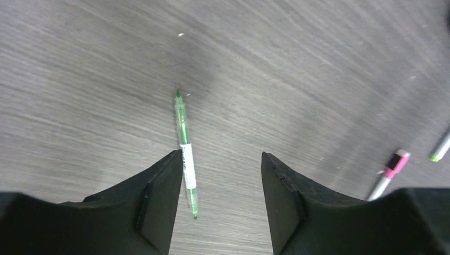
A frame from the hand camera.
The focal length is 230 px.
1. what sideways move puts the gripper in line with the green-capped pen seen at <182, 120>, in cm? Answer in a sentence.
The lateral move that lines the hand up with the green-capped pen seen at <182, 120> is 3.3 cm to the left.
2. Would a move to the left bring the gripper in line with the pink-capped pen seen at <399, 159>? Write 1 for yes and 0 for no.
0
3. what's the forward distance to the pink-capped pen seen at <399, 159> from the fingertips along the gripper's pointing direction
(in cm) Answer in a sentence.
Moving straight along its axis, the tool tip reaches the level of the pink-capped pen seen at <399, 159> after 7.8 cm.
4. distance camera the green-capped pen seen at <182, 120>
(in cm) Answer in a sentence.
Looking through the camera, the green-capped pen seen at <182, 120> is about 19.3 cm away.
